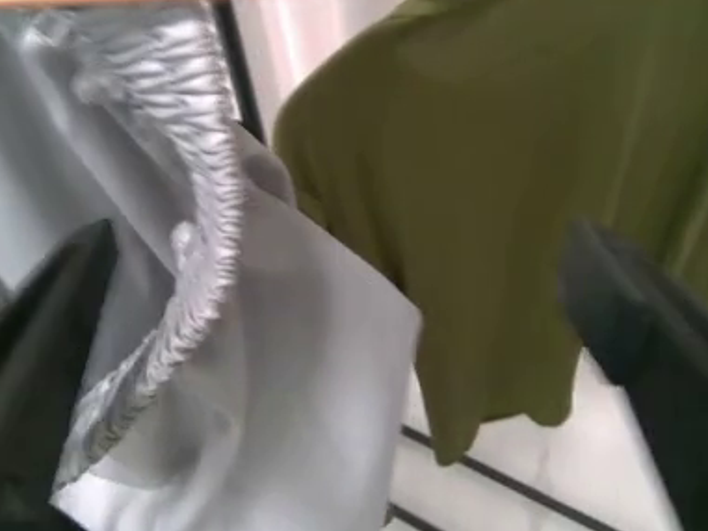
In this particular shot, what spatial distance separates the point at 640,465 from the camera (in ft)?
3.666

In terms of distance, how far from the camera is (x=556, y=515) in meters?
1.075

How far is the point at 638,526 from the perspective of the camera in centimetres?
105.7

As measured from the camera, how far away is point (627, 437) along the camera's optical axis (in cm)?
114.9

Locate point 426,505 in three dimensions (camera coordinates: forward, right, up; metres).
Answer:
(1.104, 0.127, -0.432)

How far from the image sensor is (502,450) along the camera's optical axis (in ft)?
3.793

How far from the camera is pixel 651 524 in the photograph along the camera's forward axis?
41.65 inches

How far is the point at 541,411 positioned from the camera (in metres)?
0.722

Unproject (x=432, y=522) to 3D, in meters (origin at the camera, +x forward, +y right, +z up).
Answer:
(1.084, 0.134, -0.454)

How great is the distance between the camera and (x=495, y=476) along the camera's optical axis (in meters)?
1.126

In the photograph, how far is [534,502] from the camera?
1091 mm
